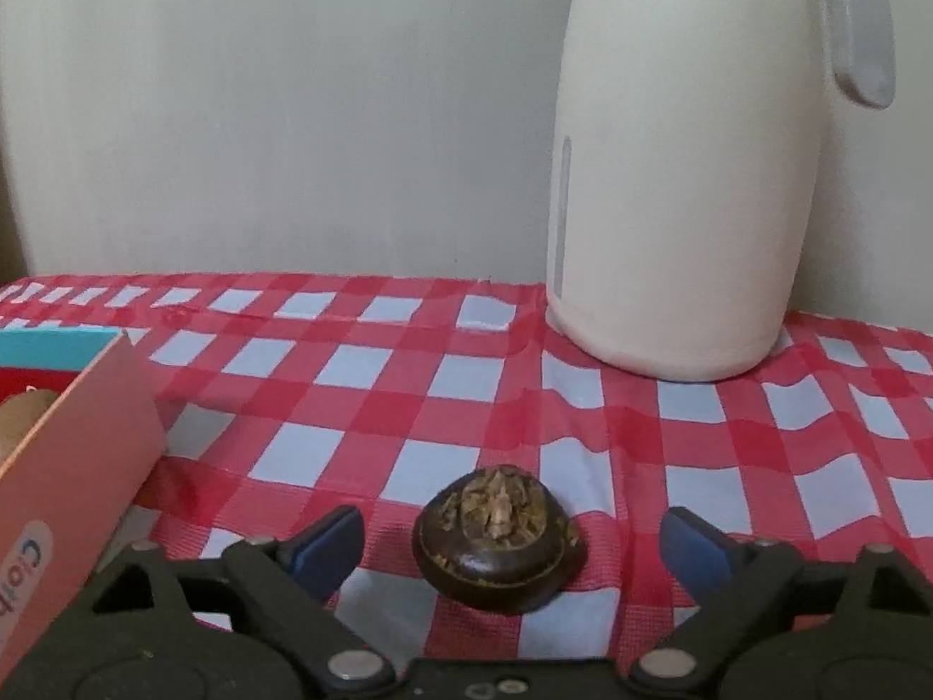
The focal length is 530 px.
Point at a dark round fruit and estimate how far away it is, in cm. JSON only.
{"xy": [500, 558], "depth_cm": 13.0}
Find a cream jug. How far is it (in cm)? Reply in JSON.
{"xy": [684, 176], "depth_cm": 18.1}
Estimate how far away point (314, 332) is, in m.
0.265
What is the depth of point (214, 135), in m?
0.316
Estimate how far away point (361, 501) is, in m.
0.173
